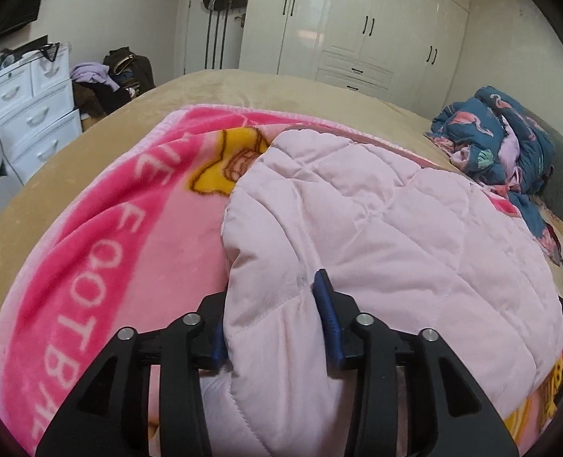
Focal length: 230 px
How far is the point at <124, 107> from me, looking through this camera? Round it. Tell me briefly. The distance between the lens and the point at <124, 107> is 19 in.
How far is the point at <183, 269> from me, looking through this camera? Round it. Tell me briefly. The distance between the lens and the point at <183, 269> is 7 in.
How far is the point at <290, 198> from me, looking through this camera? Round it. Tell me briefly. The distance between the lens and the point at <290, 198> is 6 in.
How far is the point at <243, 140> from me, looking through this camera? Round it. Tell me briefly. The distance between the lens and the point at <243, 140> is 12 in.
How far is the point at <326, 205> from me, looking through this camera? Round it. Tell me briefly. The distance between the lens and the point at <326, 205> is 6 in.
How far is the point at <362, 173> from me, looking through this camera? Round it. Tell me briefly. The distance between the lens and the point at <362, 173> is 7 in.
